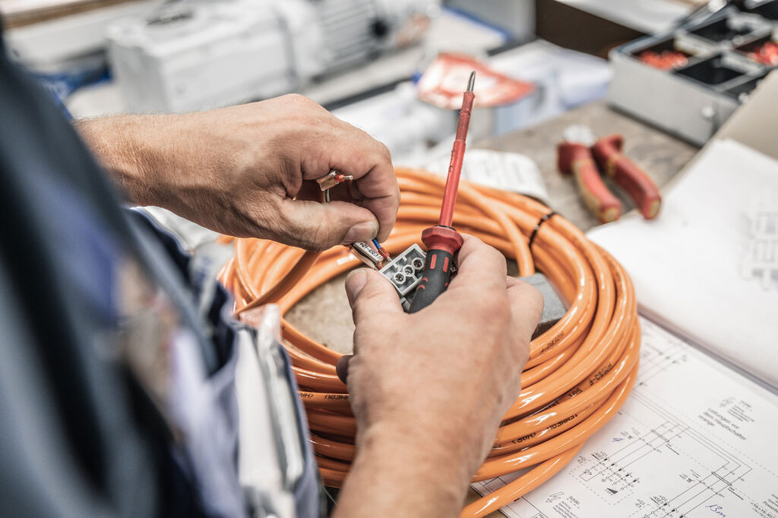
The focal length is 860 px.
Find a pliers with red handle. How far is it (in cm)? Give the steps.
Position in the image: (613, 166)
Edges: (564, 137), (655, 216)
Size in pixels = √((655 − 564)² + (216 − 137)²) = 121 px
True size ≈ 11.3 cm
Depth = focal length × true size ÷ size in pixels = 860 × 11.3 ÷ 121 = 80.3 cm
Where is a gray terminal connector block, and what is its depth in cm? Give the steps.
Position in the image: (406, 273)
Edges: (403, 308), (412, 245)
Size in pixels = √((412 − 403)² + (308 − 245)²) = 64 px
True size ≈ 3.9 cm
Depth = focal length × true size ÷ size in pixels = 860 × 3.9 ÷ 64 = 52.4 cm
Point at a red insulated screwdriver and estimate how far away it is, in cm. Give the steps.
Position in the image: (444, 229)
Edges: (422, 309), (474, 71)
Size in pixels = √((474 − 422)² + (309 − 71)²) = 244 px
True size ≈ 14.9 cm
Depth = focal length × true size ÷ size in pixels = 860 × 14.9 ÷ 244 = 52.5 cm
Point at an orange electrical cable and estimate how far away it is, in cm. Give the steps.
Position in the image: (556, 358)
Edges: (220, 277), (637, 361)
Size in pixels = √((637 − 220)² + (361 − 277)²) = 425 px
True size ≈ 30.0 cm
Depth = focal length × true size ÷ size in pixels = 860 × 30.0 ÷ 425 = 60.7 cm
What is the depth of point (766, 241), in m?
0.715
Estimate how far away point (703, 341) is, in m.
0.652
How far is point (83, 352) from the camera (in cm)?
34.8
